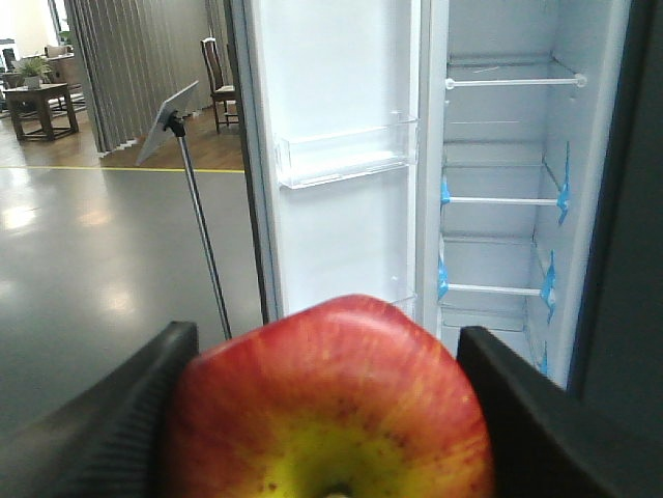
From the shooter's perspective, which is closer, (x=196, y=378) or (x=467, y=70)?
(x=196, y=378)

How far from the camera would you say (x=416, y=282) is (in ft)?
3.81

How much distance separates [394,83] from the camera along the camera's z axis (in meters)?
0.98

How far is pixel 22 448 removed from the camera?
66mm

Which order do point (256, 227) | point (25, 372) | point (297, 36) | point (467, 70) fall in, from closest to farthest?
point (297, 36) < point (256, 227) < point (467, 70) < point (25, 372)

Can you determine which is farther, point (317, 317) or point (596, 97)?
point (596, 97)

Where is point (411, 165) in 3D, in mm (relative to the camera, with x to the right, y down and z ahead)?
(167, -134, 1040)

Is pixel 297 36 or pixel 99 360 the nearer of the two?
pixel 297 36

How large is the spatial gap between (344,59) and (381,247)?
401 millimetres

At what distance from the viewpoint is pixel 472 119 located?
155.6cm

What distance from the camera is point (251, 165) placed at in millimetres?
919

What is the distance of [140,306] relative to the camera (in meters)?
2.64

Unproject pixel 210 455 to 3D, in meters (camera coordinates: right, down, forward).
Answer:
(-0.020, 0.038, 0.087)

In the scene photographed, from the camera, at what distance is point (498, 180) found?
159.8 cm

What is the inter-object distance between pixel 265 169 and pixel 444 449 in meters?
0.86

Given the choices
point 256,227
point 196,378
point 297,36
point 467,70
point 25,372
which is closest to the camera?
point 196,378

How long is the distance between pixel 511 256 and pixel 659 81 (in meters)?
0.85

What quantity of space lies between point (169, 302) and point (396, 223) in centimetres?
187.2

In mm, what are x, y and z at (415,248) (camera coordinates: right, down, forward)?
(190, 38, 1126)

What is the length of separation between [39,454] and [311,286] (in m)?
1.00

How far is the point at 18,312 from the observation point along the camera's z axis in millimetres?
2643

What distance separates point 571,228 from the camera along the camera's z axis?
1204 mm
